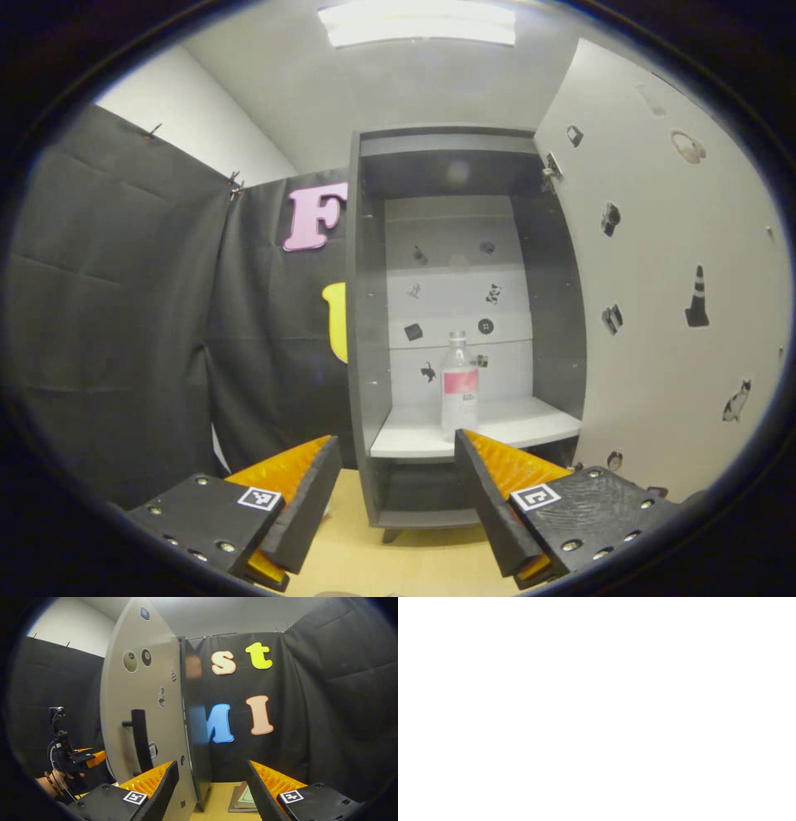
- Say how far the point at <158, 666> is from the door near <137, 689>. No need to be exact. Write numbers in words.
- twelve centimetres
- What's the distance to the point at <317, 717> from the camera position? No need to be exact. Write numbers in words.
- fifty-five centimetres
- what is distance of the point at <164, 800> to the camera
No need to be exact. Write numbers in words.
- nine centimetres
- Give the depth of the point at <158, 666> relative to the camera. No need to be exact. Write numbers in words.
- thirty-three centimetres
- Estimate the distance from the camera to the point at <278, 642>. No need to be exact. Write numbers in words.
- eighty-six centimetres
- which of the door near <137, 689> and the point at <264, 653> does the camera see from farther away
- the point at <264, 653>
